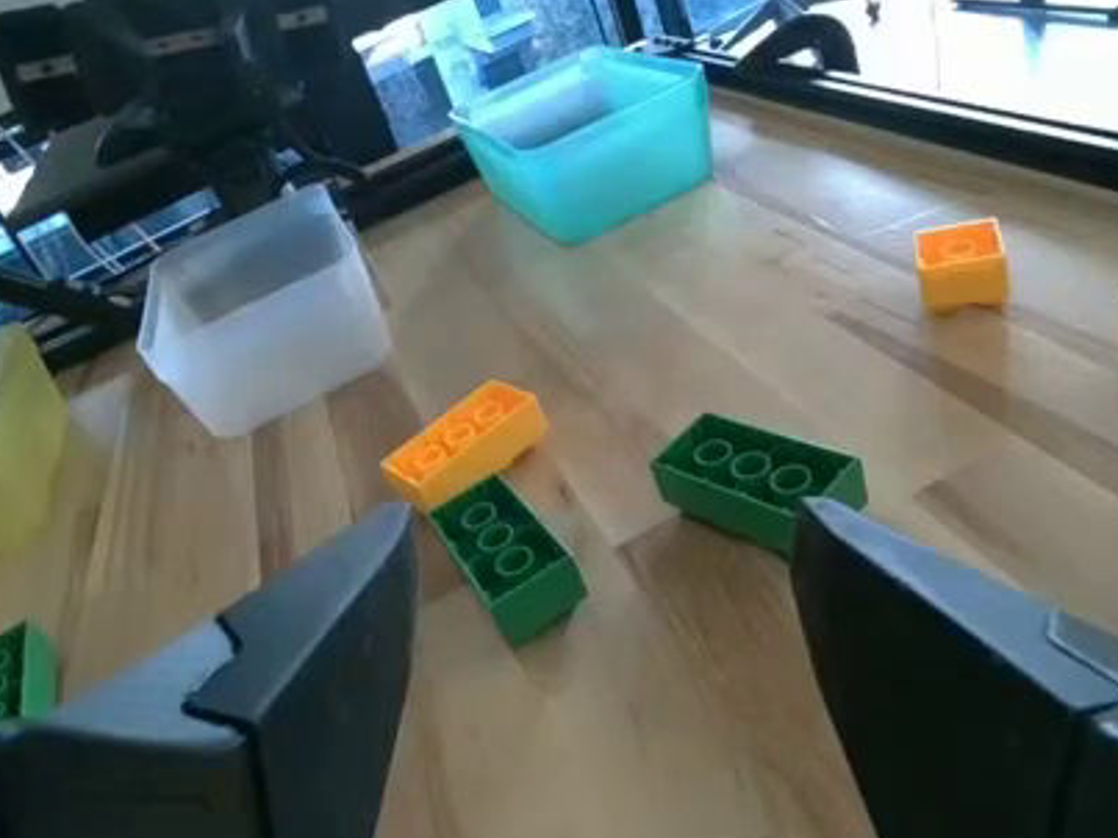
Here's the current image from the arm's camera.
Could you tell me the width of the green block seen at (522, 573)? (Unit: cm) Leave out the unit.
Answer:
3.1
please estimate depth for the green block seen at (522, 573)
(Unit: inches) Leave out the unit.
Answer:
11.6
